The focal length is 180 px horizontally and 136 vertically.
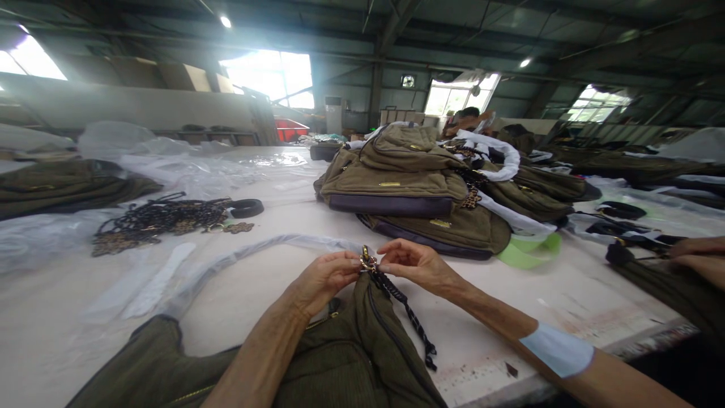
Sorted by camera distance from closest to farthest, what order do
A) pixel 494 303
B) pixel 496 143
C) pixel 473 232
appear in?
pixel 494 303 → pixel 473 232 → pixel 496 143

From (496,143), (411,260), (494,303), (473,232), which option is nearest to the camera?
(494,303)

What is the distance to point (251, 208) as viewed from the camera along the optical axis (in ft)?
1.73

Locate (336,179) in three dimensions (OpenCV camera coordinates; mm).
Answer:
(-66, -73, 427)

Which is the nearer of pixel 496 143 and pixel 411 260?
pixel 411 260

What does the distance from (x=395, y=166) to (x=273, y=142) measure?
251.4 cm

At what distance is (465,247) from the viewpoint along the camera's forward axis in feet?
1.21

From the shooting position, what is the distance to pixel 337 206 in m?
0.40

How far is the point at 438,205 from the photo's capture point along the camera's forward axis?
35.0cm

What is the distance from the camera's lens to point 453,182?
0.38 meters

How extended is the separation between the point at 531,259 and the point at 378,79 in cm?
707.4

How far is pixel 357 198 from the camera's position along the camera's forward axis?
0.38 meters

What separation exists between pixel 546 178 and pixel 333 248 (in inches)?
21.03

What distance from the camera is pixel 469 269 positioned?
354 mm

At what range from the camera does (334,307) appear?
0.26 m

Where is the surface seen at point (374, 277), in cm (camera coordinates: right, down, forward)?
(1.5, 13.9, 24.8)

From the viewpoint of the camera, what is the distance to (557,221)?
1.647 feet

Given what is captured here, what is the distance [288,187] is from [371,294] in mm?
626

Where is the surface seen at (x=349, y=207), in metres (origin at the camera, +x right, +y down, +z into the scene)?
(-0.032, 0.014, 0.391)

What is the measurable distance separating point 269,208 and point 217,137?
223.2 centimetres

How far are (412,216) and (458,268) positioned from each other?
0.16 m

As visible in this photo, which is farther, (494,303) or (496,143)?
(496,143)
